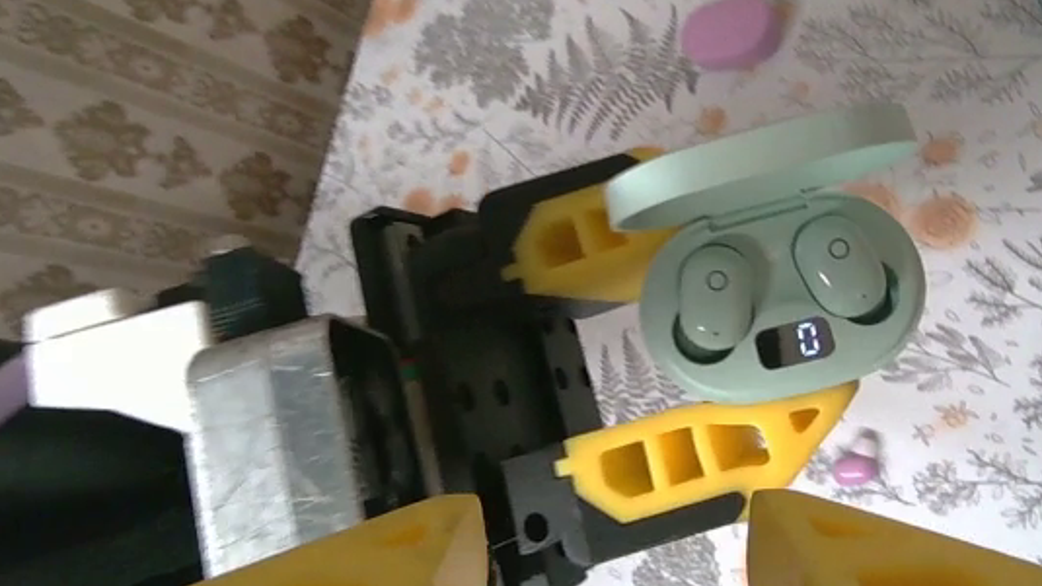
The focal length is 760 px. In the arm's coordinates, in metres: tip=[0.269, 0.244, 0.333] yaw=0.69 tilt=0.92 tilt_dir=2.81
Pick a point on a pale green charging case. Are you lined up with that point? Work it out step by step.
Pale green charging case: at (746, 189)
Where the gripper would land if lowered straight down: (1006, 482)
Offset right in the image ≈ 0.003 m
Offset up in the image ≈ 0.056 m
Image right, in the arm's axes = (cos(yaw), sin(yaw)) = (cos(0.69), sin(0.69)) = (0.771, 0.637)
Image up, in the arm's axes = (-sin(yaw), cos(yaw)) = (-0.637, 0.771)
Move = offset right × image right + offset up × image up = 0.003 × (0.771, 0.637) + 0.056 × (-0.637, 0.771) = (-0.033, 0.045) m
Target = tip + move = (0.269, 0.244) + (-0.033, 0.045) = (0.236, 0.289) m
Distance to move = √((-0.033)² + 0.045²) = 0.056 m
Lined up (within 0.02 m)? 0.056 ≥ 0.02, so no
